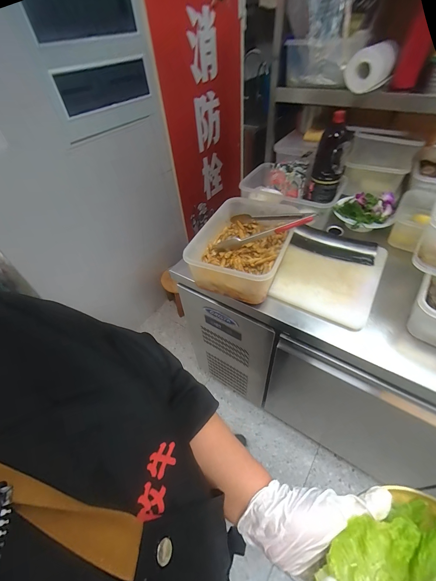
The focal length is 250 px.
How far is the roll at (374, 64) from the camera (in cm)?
73.5
